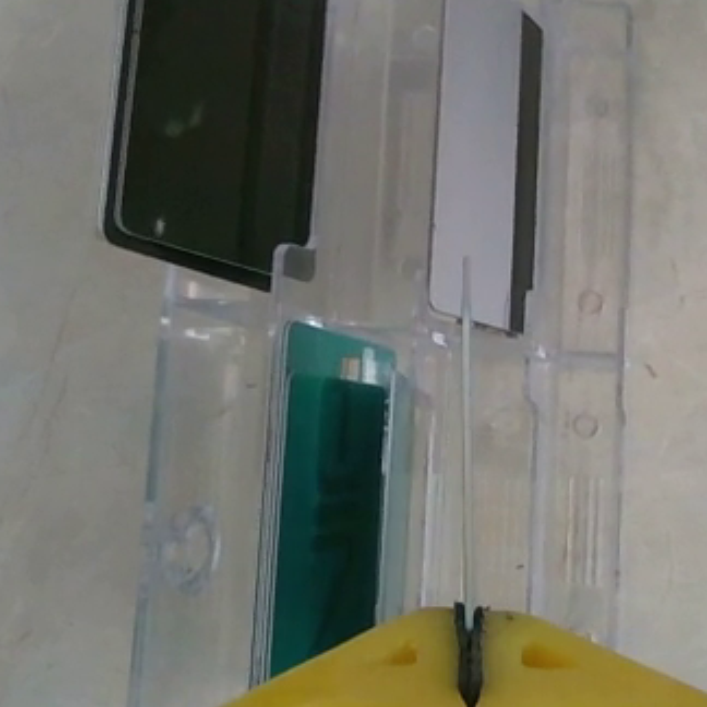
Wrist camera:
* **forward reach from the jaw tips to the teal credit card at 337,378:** 90 mm
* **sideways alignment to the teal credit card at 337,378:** Left 28 mm
